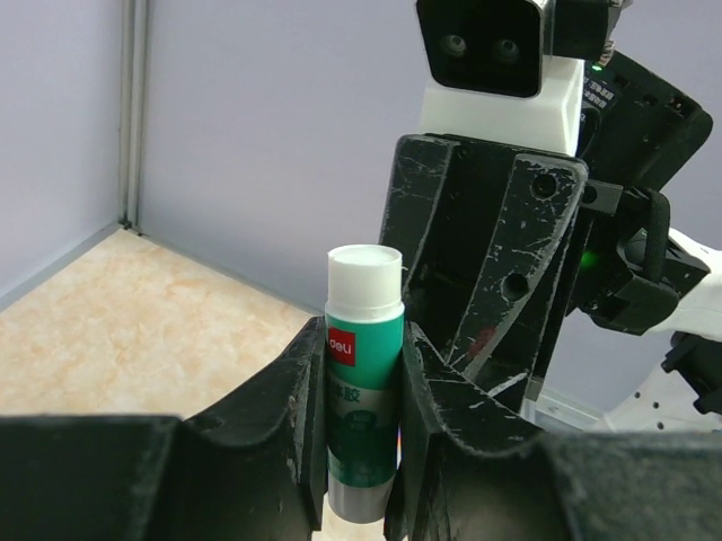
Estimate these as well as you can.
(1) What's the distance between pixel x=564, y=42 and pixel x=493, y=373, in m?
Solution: 0.113m
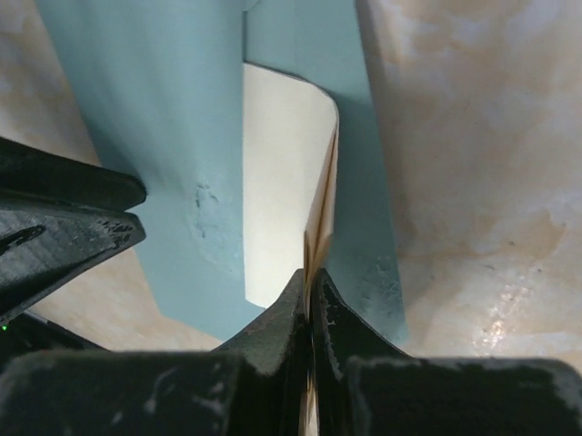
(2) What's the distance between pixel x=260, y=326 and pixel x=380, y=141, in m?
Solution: 0.069m
